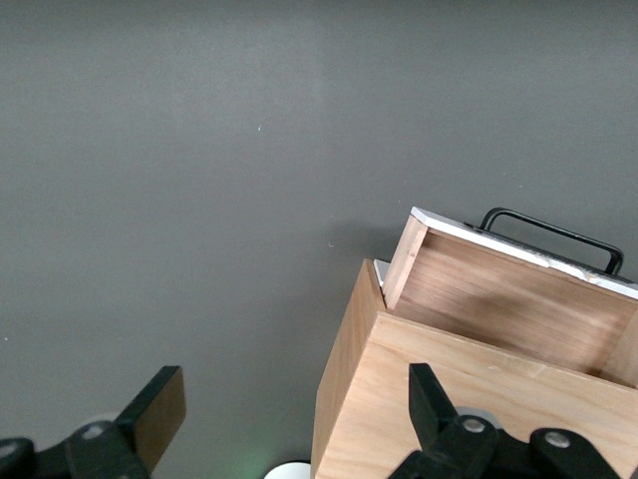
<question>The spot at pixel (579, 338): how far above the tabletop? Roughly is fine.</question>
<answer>Roughly 13 centimetres</answer>
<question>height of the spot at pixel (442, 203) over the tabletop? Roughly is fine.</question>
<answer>Roughly 0 centimetres</answer>
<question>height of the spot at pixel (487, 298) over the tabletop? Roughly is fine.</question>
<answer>Roughly 13 centimetres</answer>
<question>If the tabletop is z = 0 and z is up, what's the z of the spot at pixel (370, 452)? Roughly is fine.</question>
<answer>Roughly 21 centimetres</answer>
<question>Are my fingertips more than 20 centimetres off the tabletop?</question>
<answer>Yes</answer>
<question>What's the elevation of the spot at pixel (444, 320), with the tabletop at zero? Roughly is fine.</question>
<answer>Roughly 13 centimetres</answer>
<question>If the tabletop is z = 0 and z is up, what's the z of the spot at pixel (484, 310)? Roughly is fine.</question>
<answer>Roughly 13 centimetres</answer>
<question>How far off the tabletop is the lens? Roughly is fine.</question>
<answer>Roughly 58 centimetres</answer>
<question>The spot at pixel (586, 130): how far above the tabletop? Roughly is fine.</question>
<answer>Roughly 0 centimetres</answer>
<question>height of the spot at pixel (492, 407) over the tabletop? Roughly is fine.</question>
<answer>Roughly 21 centimetres</answer>
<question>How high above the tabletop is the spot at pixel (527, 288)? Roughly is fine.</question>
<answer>Roughly 13 centimetres</answer>
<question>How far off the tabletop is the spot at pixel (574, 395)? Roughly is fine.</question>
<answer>Roughly 21 centimetres</answer>
